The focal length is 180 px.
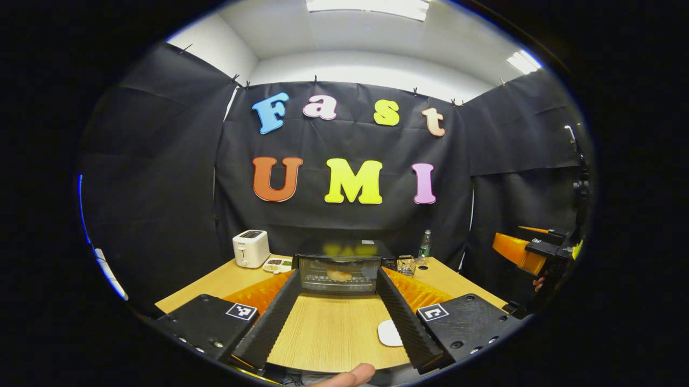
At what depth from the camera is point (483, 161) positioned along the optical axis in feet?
2.788

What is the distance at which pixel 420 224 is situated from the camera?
976 mm

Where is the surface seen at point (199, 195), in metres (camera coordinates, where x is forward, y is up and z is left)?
(0.742, 0.012, 0.825)

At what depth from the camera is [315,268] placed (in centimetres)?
48.7

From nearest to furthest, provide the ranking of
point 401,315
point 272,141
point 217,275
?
point 401,315 < point 217,275 < point 272,141

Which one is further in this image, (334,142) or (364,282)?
(334,142)

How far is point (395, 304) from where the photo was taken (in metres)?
0.090

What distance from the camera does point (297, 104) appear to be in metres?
0.959

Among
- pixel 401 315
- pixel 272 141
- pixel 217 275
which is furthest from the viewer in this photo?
pixel 272 141

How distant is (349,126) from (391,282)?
41.42 inches

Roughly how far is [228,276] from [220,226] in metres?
0.502

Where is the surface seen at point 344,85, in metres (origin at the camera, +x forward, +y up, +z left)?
(0.985, 0.917, -0.017)

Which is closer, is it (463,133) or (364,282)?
(364,282)

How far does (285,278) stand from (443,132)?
1.281 m

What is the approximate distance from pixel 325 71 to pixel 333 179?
1040 millimetres

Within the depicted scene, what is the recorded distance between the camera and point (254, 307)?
0.237 feet

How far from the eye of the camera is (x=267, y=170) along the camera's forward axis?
3.059 feet

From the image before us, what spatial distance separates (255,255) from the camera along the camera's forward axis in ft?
2.107

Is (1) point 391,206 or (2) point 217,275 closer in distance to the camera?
(2) point 217,275

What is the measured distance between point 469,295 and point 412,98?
1.378m

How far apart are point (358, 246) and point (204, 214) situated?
2.955 feet

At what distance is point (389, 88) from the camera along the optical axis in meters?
1.014

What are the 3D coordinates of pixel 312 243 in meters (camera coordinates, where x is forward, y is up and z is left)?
(0.619, -0.195, 0.113)
